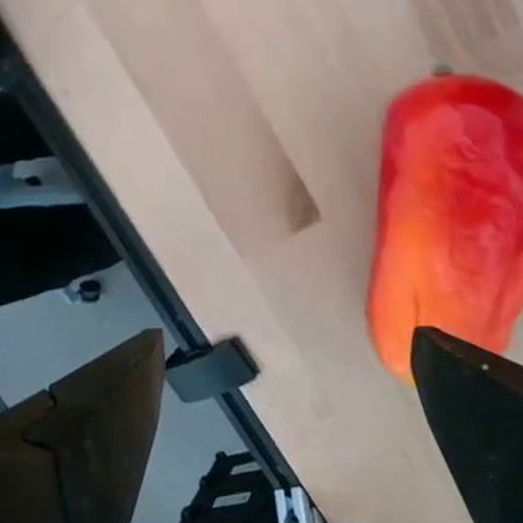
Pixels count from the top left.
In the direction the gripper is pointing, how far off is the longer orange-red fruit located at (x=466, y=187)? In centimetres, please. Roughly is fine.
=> The longer orange-red fruit located at (x=466, y=187) is 4 centimetres ahead.
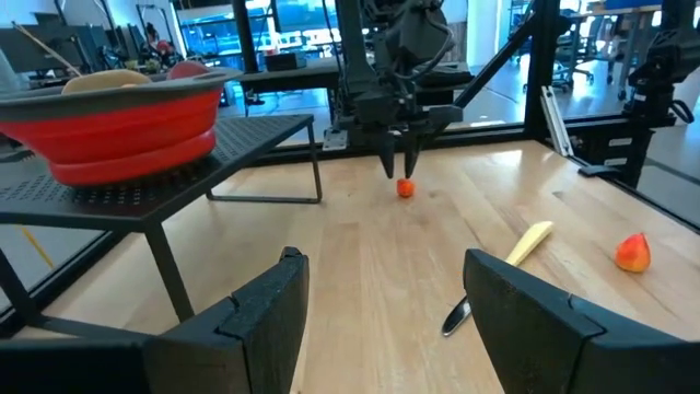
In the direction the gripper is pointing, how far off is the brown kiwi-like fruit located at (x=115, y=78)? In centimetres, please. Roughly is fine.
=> The brown kiwi-like fruit located at (x=115, y=78) is 21 centimetres ahead.
